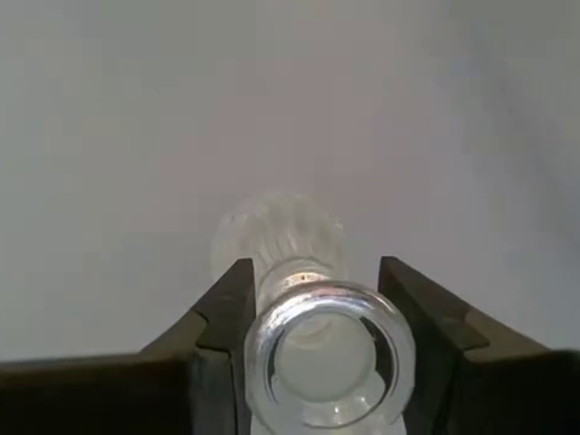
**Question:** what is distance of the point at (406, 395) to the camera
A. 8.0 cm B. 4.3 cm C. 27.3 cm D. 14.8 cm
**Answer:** A. 8.0 cm

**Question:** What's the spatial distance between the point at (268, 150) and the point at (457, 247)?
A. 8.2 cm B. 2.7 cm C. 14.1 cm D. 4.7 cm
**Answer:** C. 14.1 cm

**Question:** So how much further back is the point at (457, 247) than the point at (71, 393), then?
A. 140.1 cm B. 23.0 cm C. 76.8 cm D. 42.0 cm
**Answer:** B. 23.0 cm

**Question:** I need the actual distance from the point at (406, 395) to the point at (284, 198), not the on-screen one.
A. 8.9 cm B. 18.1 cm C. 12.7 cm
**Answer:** B. 18.1 cm

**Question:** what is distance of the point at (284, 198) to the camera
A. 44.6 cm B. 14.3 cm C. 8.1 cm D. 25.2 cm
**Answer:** D. 25.2 cm

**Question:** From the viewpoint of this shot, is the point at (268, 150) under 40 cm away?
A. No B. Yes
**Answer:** B. Yes

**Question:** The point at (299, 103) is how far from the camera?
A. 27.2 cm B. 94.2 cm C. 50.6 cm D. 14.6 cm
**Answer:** A. 27.2 cm

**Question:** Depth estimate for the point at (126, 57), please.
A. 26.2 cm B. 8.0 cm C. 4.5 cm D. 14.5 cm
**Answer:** A. 26.2 cm

